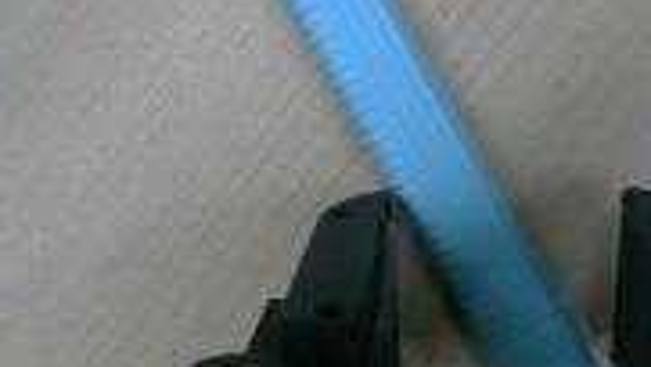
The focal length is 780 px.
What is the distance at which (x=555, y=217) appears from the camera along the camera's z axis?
0.107 metres

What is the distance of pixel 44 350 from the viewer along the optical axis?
0.387 ft

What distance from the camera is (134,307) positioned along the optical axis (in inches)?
4.56

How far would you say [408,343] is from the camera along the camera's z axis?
4.38 inches

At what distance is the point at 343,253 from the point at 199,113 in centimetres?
4.0

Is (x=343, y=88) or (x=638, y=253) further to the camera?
(x=343, y=88)

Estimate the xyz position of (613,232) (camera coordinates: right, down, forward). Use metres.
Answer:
(0.041, 0.007, 0.107)

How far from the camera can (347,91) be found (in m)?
0.102

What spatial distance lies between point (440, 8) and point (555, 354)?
49mm

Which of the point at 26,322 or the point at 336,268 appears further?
the point at 26,322

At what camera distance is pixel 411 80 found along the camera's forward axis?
0.328 feet

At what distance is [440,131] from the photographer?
0.328ft

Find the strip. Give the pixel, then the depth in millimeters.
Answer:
(368, 37), 100 millimeters

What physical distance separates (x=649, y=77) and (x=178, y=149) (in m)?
0.066

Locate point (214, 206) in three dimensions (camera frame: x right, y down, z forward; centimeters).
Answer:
(-1.5, 0.3, 11.3)

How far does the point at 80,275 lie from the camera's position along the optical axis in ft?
0.381

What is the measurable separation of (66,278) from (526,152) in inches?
2.64
